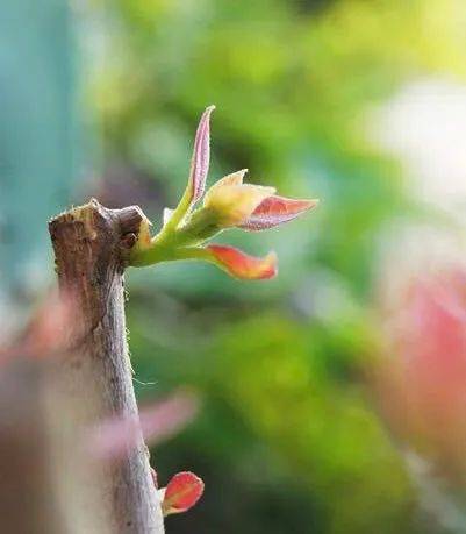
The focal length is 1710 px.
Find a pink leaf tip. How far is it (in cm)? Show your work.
Location: (277, 212)
Edge pixels: (241, 225), (317, 200)
Size in pixels = √((317 - 241)² + (225 - 200)²) = 80 px
Physical size ≈ 1.2 cm
Distance from the camera = focal length · physical size / size in pixels = 1710 · 1.2 / 80 = 25.6 cm
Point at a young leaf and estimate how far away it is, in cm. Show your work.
Location: (200, 157)
Edge pixels: (193, 203), (209, 106)
Size in pixels = √((209 - 193)² + (203 - 106)²) = 98 px
Physical size ≈ 1.5 cm
Distance from the camera = focal length · physical size / size in pixels = 1710 · 1.5 / 98 = 26.2 cm
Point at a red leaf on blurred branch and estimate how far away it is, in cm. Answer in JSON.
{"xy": [181, 492], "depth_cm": 26.3}
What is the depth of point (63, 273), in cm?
23.7
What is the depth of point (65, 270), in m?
0.237
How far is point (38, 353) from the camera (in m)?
0.236
